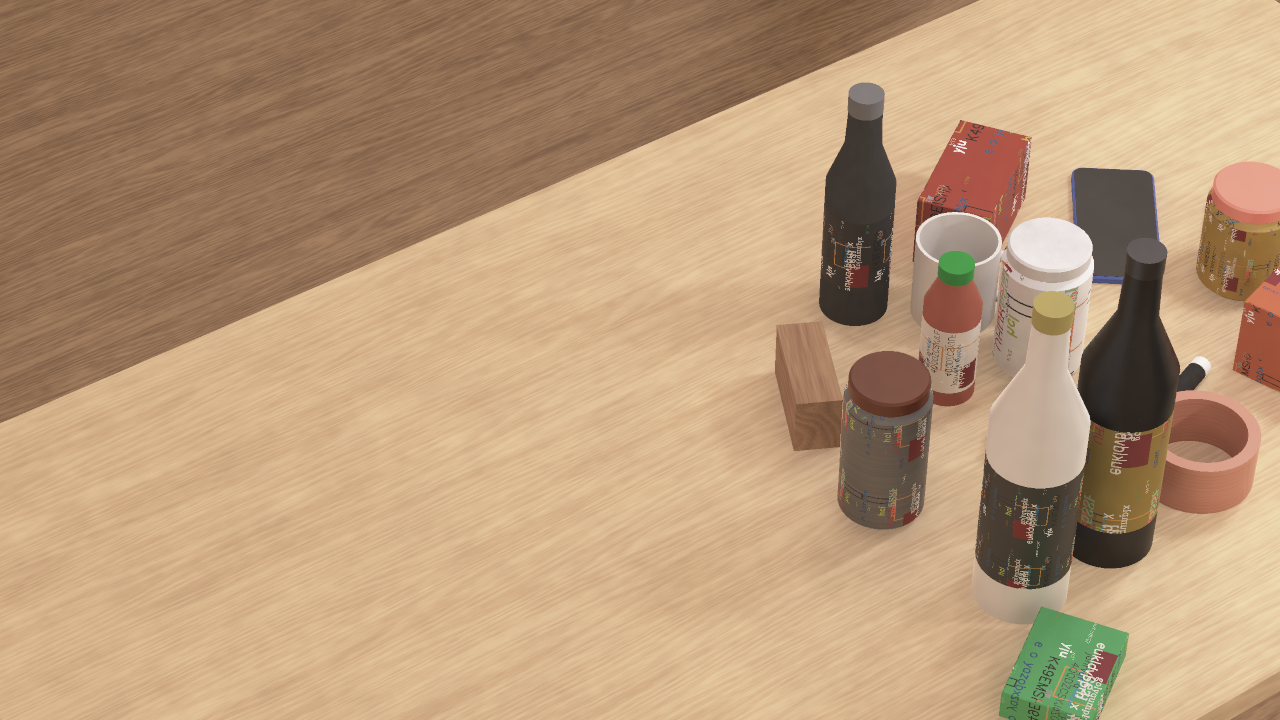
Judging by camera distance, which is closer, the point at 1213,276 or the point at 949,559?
the point at 949,559

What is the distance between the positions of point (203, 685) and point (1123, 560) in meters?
0.733

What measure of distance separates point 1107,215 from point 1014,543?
0.515 m

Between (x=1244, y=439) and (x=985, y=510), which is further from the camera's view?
(x=1244, y=439)

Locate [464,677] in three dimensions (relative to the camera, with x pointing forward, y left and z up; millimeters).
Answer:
(2401, 136, -245)

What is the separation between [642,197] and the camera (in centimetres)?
283.4

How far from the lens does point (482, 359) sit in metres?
2.671

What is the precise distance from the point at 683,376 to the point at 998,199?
12.72 inches

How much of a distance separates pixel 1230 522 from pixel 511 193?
157.9cm

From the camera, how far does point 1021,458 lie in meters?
2.327

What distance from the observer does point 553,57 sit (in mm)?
4141

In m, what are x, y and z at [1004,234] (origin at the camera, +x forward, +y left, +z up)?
(2.782, -0.326, 0.112)

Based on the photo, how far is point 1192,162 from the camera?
9.427 ft

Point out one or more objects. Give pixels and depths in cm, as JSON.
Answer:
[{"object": "jar", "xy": [885, 440], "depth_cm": 244.5}, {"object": "bottle", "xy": [1127, 417], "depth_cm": 237.7}]

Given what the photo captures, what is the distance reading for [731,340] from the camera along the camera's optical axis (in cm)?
269.0

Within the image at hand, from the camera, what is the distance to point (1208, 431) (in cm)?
258.7

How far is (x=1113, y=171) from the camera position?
9.351 feet
